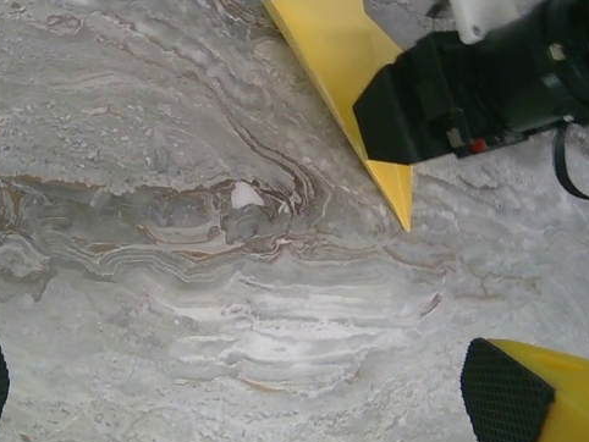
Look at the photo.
**Question:** If I wanted my jaws lined up with the paper plane seen at [334, 29], how far would I slide sideways, in inches? Answer in a sentence.
**Answer:** The sideways correction needed to align the end effector with the paper plane seen at [334, 29] is 3.0 in to the right.

**Question:** How far in front of the tool tip does the paper plane seen at [334, 29] sit along the tool axis, ignoring sideways offset, in inches? Answer in a sentence.
**Answer:** For the fingertips to be even with the paper plane seen at [334, 29], the arm must advance 12.0 in.

**Question:** Wrist camera view: which way, up or down, to aim the gripper at the paper plane seen at [334, 29]? Answer in a sentence.
**Answer:** To be aimed dead at the paper plane seen at [334, 29], I should move in my camera view up.

